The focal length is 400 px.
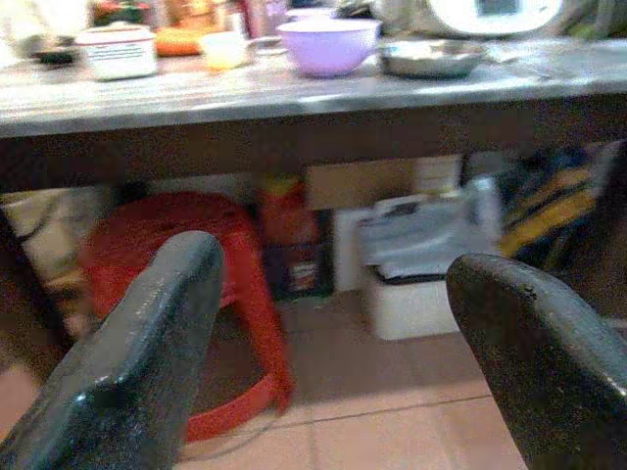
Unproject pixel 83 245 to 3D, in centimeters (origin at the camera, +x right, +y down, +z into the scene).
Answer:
(-41.7, 2.3, 70.0)

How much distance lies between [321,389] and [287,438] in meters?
0.14

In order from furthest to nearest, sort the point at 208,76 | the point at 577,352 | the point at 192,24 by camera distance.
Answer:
the point at 192,24, the point at 208,76, the point at 577,352

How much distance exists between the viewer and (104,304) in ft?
2.15

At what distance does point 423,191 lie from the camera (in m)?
1.13

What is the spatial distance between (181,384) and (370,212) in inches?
40.19

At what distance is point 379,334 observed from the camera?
3.492 ft

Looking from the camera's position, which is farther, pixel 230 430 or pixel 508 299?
pixel 230 430

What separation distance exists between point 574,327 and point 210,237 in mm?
76

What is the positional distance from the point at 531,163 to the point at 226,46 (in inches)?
34.30

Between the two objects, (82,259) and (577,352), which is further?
(82,259)

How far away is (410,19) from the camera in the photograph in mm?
973

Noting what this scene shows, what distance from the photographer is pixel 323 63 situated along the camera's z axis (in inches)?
21.10

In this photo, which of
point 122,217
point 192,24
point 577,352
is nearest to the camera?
point 577,352

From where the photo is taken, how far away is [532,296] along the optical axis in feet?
0.24

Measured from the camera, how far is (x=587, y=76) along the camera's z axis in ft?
1.69

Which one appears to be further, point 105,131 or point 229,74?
point 229,74

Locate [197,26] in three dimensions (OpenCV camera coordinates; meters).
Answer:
(-0.281, -0.479, 0.916)

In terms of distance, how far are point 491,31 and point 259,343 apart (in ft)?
2.61

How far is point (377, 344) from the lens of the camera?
1057 millimetres

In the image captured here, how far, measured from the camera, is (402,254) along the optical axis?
3.098 ft

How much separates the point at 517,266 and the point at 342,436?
2.912ft

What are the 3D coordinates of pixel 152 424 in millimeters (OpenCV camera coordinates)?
(-26, 30, 62)
